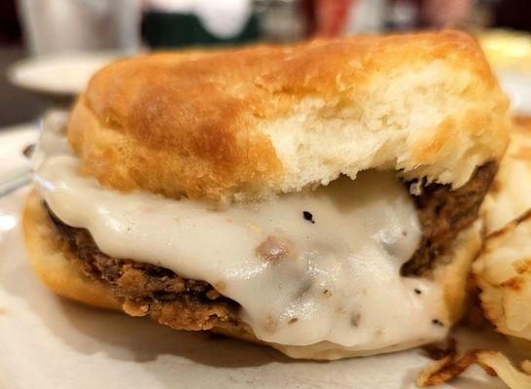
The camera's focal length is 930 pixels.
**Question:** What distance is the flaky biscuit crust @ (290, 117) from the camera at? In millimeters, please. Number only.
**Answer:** 191

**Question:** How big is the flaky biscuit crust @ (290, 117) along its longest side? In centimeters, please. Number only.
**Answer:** 9.0

